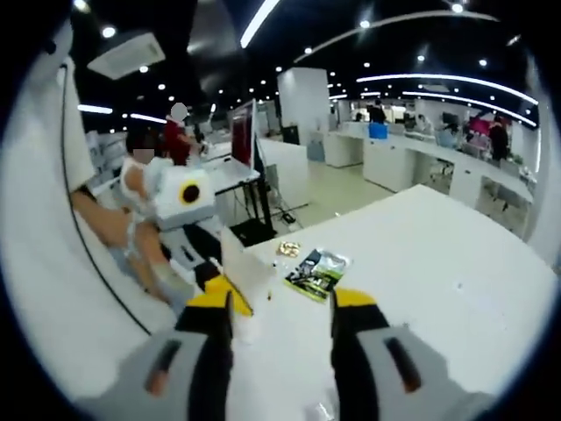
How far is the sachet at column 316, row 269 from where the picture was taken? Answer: 44.1cm
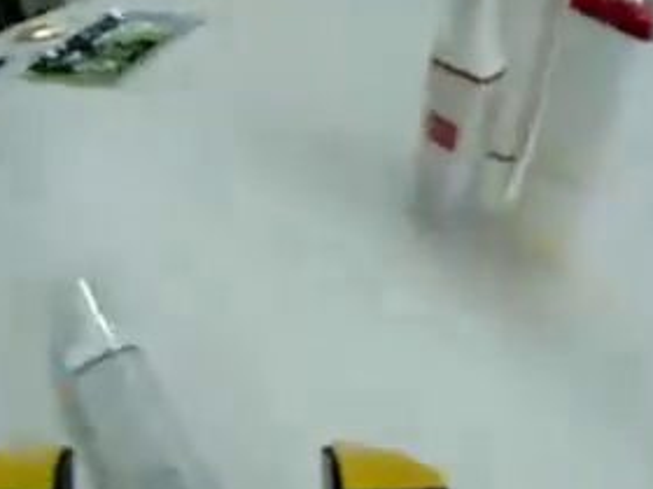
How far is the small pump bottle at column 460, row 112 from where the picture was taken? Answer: 19.7cm
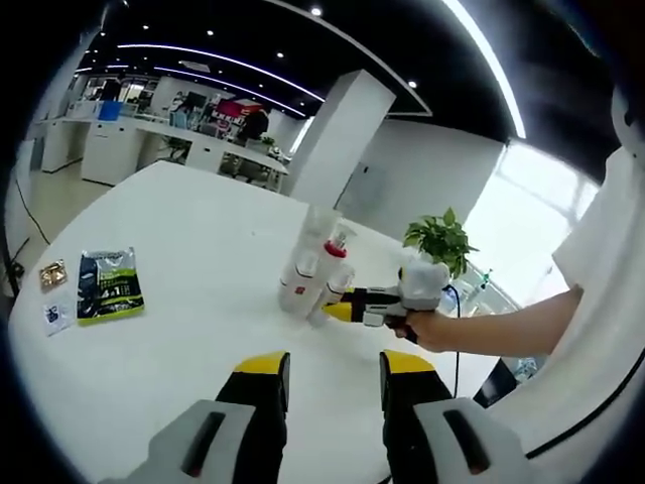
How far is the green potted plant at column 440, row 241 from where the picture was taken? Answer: 92.6cm
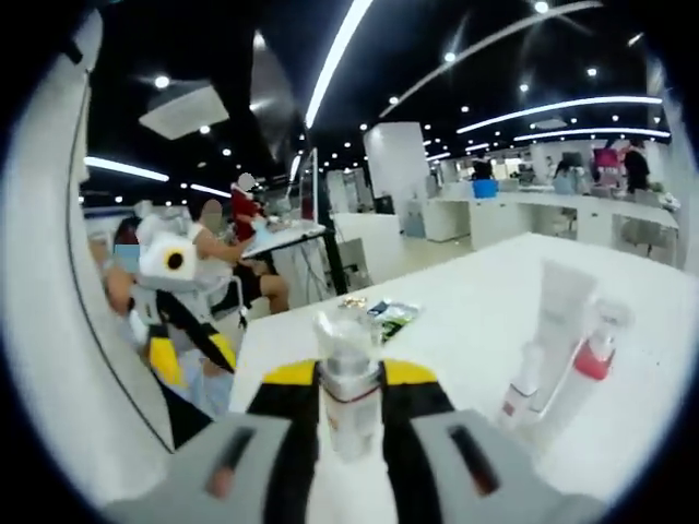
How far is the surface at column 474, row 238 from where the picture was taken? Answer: 278.4cm
